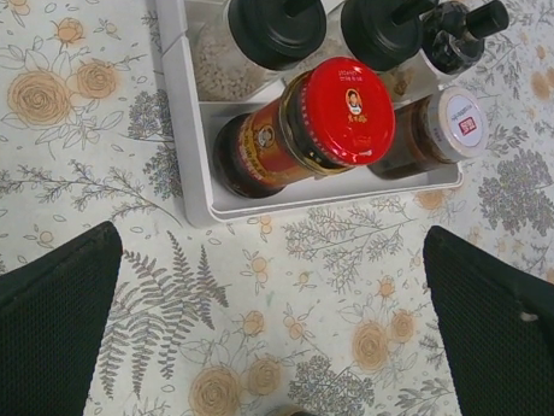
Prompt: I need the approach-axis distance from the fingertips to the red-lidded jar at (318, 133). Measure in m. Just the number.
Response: 0.118

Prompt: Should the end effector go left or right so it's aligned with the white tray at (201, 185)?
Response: left

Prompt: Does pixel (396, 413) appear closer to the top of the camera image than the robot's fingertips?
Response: no

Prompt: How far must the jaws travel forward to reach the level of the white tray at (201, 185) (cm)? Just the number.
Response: 13.5

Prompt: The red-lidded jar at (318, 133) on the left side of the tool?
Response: no

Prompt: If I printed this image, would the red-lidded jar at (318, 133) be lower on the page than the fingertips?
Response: no

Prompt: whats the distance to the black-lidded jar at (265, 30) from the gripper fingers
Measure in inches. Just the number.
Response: 7.7

